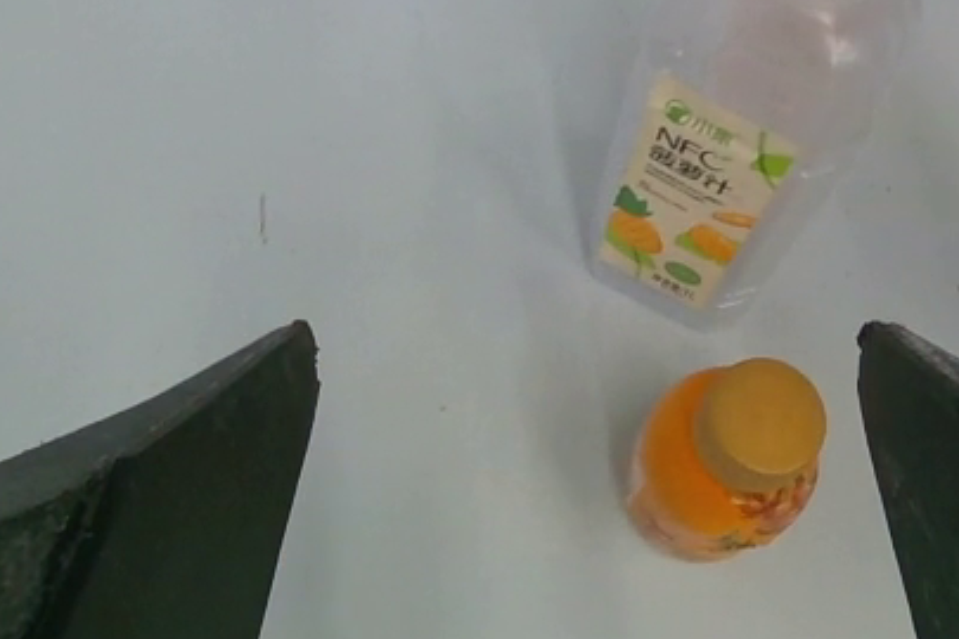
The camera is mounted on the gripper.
To line the small orange bottle at (728, 448) up with the gripper, the robot's other arm would have to move it in this image to the left.
In image terms, the vertical direction the white-capped bottle at (770, 46) must move to reach the small orange bottle at (728, 448) is down.
The vertical direction in the picture that takes the orange-green label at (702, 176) to the white-capped bottle at (770, 46) is up.
Horizontally, the gripper falls on this side of the white-capped bottle at (770, 46) in the photo: left
